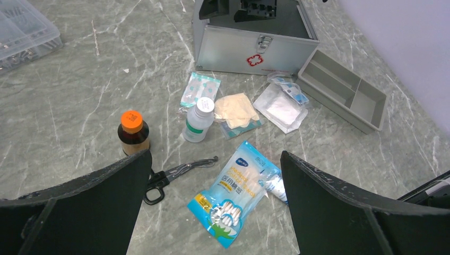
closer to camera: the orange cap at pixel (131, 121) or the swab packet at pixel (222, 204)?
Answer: orange cap
